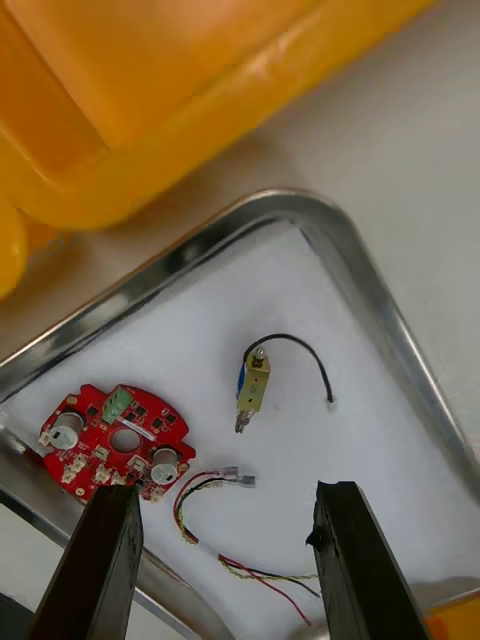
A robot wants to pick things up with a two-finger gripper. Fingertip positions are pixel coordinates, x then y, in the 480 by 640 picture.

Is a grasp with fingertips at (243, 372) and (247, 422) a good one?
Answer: No

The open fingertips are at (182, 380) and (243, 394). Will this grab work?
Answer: No

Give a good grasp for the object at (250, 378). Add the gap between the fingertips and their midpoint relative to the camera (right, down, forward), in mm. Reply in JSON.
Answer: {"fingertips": [[218, 387], [276, 395]], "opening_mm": 36, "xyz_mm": [10, 48, 236]}

